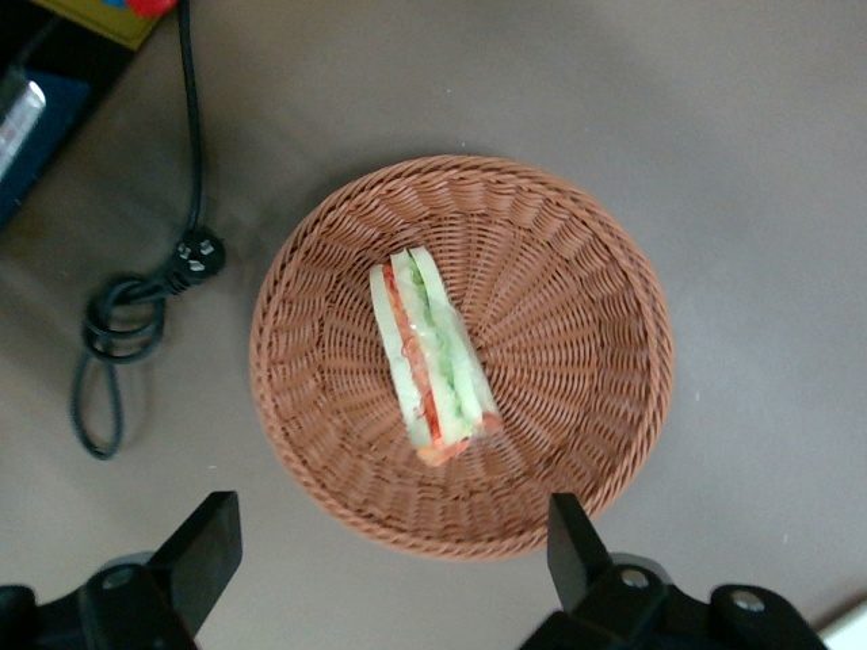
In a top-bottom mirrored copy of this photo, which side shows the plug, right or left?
left
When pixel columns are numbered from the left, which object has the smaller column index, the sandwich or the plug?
the plug
